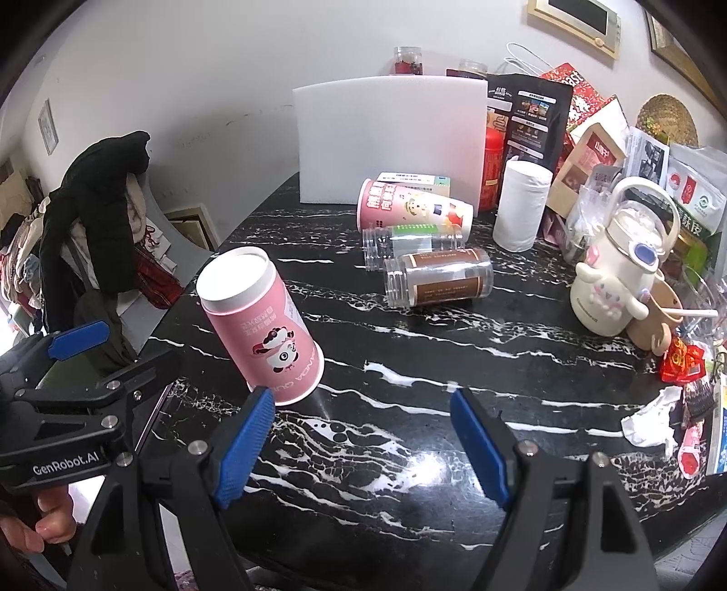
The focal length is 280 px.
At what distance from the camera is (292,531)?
7.02 inches

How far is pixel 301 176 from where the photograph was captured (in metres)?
0.510

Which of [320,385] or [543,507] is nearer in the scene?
[543,507]

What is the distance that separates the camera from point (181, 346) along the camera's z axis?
0.322 metres

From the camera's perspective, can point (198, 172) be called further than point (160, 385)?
Yes

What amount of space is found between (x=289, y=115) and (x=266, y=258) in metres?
0.635

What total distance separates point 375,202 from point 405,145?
0.141 meters

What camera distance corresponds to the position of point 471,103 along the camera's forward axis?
311 mm

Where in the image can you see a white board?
(390, 136)

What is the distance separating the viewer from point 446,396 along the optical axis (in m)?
0.252

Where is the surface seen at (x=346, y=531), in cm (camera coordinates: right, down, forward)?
(-1.2, 17.8, 17.8)

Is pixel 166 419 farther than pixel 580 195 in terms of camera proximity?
No

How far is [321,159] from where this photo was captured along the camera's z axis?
47.5 cm

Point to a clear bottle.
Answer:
[412,241]

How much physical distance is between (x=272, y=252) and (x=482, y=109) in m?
0.412

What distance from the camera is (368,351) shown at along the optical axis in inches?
11.63

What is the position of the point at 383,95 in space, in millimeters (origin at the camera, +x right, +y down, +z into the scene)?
(36, -358, 353)

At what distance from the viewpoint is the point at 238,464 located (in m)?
0.076

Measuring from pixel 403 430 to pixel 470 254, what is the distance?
7.86 inches

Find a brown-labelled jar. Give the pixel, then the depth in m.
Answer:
[439, 278], 0.286 m
